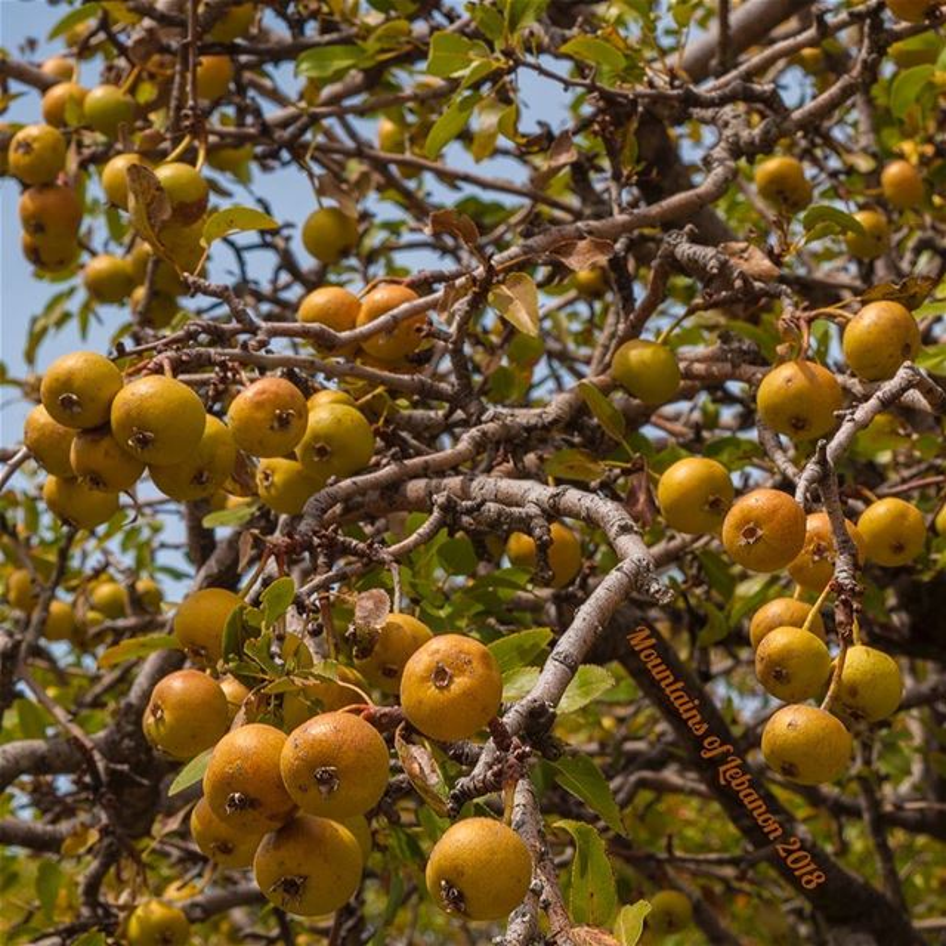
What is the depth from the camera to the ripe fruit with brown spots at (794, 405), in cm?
221.5
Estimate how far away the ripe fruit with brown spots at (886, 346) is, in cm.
222.9
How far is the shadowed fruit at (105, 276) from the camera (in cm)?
385.9
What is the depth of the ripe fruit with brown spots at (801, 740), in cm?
175.5
